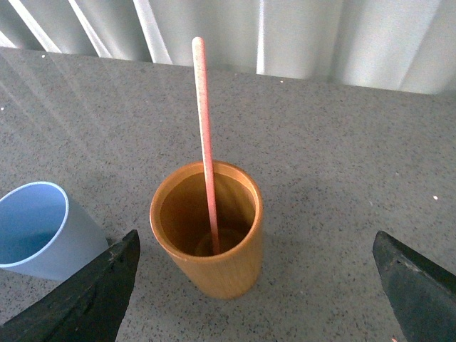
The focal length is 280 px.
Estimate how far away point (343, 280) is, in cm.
28.8
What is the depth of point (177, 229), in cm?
24.4
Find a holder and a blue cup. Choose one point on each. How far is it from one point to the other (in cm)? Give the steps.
Holder: pixel (214, 274), depth ≈ 20.4 cm
Blue cup: pixel (40, 235), depth ≈ 29.7 cm
Difference across the image ≈ 18.9 cm
Depth difference = 29.7 - 20.4 = 9.3 cm
Straight-line distance = √(difference across the image² + depth difference²) = √(18.9² + 9.3²) = 21.1 cm
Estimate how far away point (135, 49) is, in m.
0.536
